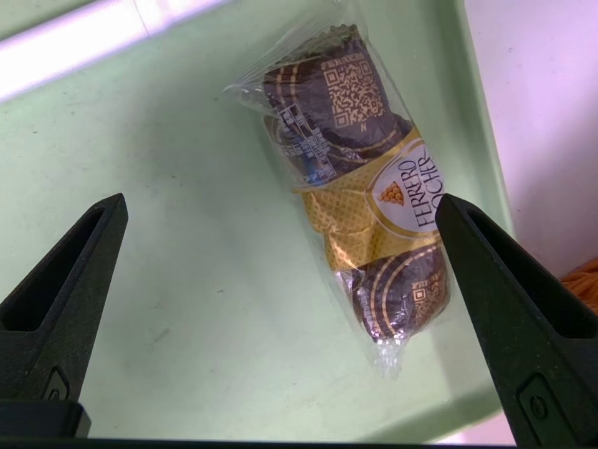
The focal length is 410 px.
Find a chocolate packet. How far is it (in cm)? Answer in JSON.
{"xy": [360, 188], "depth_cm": 13.0}
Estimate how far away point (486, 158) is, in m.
0.162
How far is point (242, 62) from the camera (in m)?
0.146
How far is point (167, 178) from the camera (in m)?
0.157
